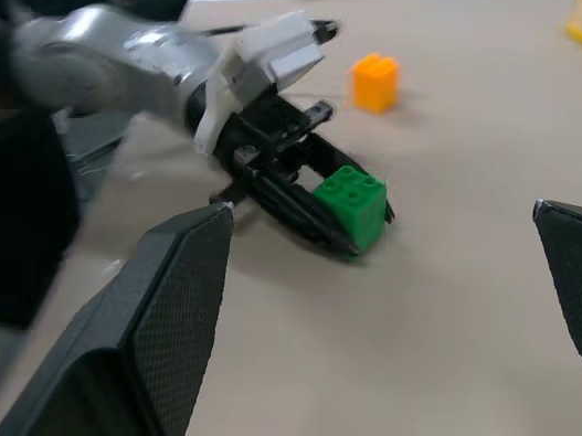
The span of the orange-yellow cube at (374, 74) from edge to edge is 3.8 cm.
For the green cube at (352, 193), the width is 4.2 cm.
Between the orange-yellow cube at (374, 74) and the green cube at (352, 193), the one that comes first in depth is the green cube.
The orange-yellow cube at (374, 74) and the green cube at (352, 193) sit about 15.5 cm from each other.
